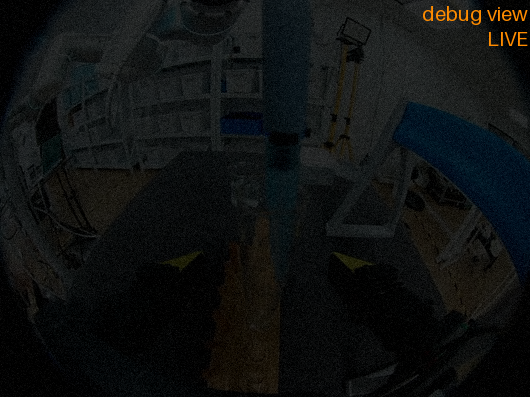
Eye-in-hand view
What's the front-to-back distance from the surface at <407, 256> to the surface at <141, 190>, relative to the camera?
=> 0.14 m.
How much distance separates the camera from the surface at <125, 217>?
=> 0.30 m.
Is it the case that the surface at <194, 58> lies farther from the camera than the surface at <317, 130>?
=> No.
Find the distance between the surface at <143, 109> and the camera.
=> 1.92 m.
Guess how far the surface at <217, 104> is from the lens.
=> 1.53 m.
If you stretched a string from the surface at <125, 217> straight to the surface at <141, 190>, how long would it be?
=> 0.11 m.
